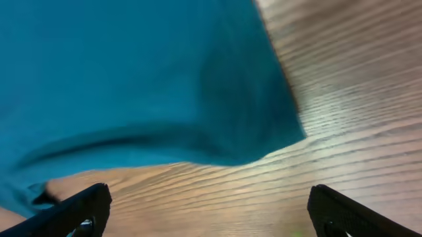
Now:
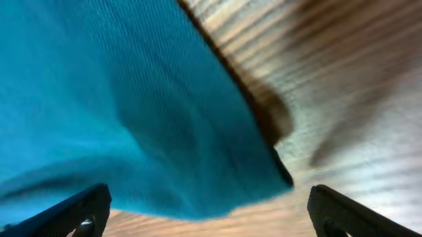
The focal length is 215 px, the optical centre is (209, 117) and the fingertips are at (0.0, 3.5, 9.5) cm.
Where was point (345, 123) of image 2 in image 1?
[334, 106]
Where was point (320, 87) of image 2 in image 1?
[326, 85]
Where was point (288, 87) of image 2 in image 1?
[309, 83]
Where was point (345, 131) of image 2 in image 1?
[332, 112]
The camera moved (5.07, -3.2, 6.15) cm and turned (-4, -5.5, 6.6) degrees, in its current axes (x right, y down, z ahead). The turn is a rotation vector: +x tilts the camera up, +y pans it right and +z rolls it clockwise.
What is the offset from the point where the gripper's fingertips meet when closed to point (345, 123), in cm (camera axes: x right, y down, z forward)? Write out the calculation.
In image 1: (334, 106)
Lens distortion: small
With the camera's turn undone = (334, 106) rotated by (4, 5.5, -6.6) degrees = (361, 73)
Disparity in y = 73 - 123 = -50 px
Pixels from centre = 73 - 117 = -44 px
Depth = (focal length × move down - pixels from centre × move ahead) / disparity = (215 × (-3.2) - (-44) × 6.15) / (-50) = (-688 - (-270.6)) / (-50) = -417.4 / (-50) = 8.3 cm
Right of the camera = (x - centre x) × depth / focal length = (345 - 209) × 8.3 / 215 = 5.3 cm
Down from the camera = (y - centre y) × depth / focal length = (123 - 117) × 8.3 / 215 = 0.2 cm
Offset = (right, down, depth) - fingertips = (5.3, 0.2, 8.3) - (0.0, 3.5, 9.5) = (5.3, -3.3, -1.2) cm
Is that point where the fingertips would close? no
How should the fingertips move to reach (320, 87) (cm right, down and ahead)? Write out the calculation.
In image 1: (326, 85)
Lens distortion: small
With the camera's turn undone = (326, 85) rotated by (4, 5.5, -6.6) degrees = (351, 52)
Disparity in y = 52 - 87 = -35 px
Pixels from centre = 52 - 117 = -65 px
Depth = (focal length × move down - pixels from centre × move ahead) / disparity = (215 × (-3.2) - (-65) × 6.15) / (-35) = (-688 - (-399.75)) / (-35) = -288.25 / (-35) = 8.2 cm
Right of the camera = (x - centre x) × depth / focal length = (320 - 209) × 8.2 / 215 = 4.2 cm
Down from the camera = (y - centre y) × depth / focal length = (87 - 117) × 8.2 / 215 = -1.1 cm
Offset = (right, down, depth) - fingertips = (4.2, -1.1, 8.2) - (0.0, 3.5, 9.5) = (4.2, -4.6, -1.3) cm
Is that point where the fingertips would close? no
